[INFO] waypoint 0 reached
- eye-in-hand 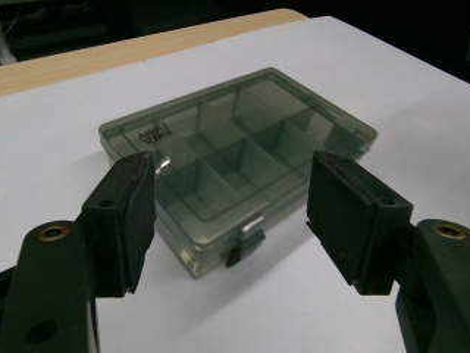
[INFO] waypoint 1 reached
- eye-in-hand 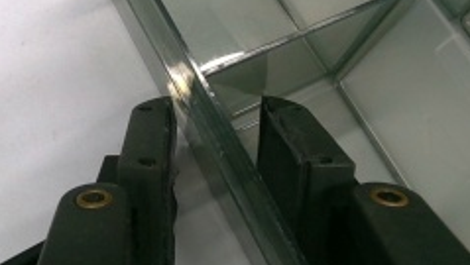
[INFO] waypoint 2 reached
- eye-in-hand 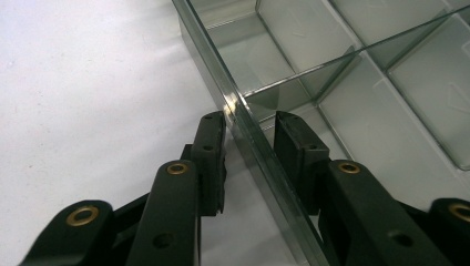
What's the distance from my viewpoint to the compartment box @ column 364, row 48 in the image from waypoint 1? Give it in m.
0.11 m
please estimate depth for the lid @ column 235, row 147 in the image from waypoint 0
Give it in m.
0.27 m
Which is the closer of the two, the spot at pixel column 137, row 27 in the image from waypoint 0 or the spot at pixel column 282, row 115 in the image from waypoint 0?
the spot at pixel column 282, row 115 in the image from waypoint 0
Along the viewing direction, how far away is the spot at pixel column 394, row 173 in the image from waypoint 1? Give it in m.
0.12 m
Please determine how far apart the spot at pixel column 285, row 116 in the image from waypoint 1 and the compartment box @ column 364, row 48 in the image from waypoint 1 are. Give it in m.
0.03 m
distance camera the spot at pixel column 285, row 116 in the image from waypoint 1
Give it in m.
0.09 m
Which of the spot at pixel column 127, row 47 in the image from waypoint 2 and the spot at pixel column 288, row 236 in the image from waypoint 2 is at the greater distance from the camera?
the spot at pixel column 127, row 47 in the image from waypoint 2
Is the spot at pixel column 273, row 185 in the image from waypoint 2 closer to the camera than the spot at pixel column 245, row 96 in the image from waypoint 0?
yes
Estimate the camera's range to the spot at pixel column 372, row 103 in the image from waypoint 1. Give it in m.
0.12 m
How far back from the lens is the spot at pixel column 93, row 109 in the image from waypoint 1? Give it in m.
0.11 m
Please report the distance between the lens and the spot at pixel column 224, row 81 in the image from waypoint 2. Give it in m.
0.07 m
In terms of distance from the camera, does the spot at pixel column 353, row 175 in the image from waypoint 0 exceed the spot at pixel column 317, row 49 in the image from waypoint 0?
no
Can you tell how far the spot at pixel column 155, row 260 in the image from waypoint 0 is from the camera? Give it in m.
0.22 m
